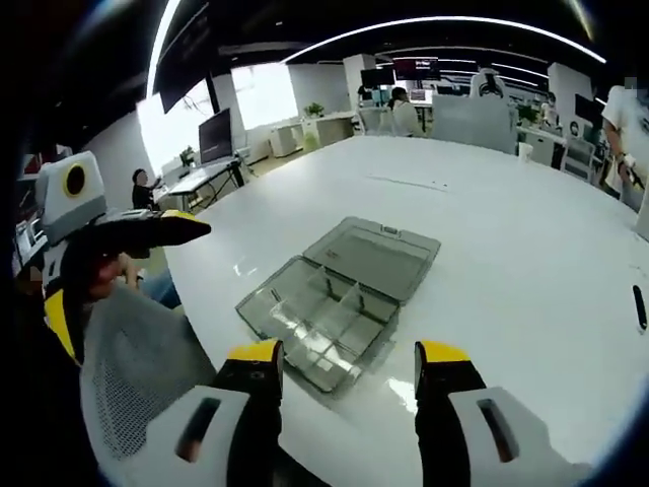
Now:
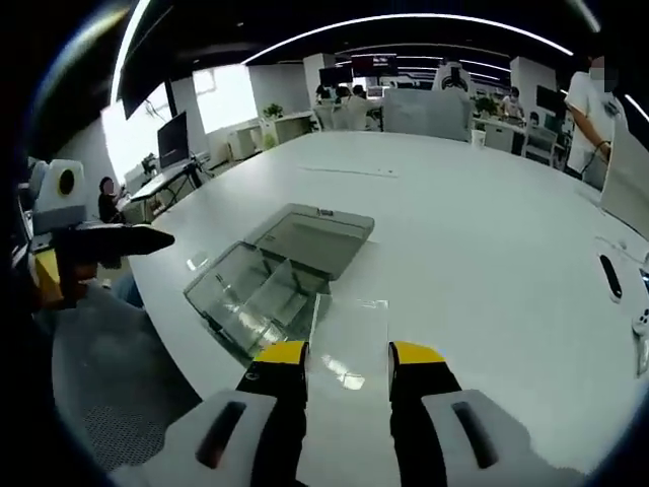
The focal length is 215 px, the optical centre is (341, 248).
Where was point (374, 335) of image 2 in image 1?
hidden
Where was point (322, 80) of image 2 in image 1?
[364, 82]
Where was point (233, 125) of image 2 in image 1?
[274, 123]
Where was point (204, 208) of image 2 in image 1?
[250, 209]
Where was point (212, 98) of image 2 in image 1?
[252, 95]
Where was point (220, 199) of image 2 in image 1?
[269, 203]
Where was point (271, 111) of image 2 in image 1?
[312, 110]
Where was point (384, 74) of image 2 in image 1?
[427, 78]
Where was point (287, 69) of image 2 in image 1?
[327, 69]
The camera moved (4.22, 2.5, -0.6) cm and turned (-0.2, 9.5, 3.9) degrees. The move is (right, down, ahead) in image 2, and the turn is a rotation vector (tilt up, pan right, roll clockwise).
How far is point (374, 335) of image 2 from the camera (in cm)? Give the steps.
In image 1: hidden, so can't triangulate
Depth by eye ≈ 11.8 cm
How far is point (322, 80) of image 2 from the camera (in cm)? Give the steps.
In image 1: (364, 82)
Lens distortion: too large to triangulate
Depth by eye ≈ 319.9 cm
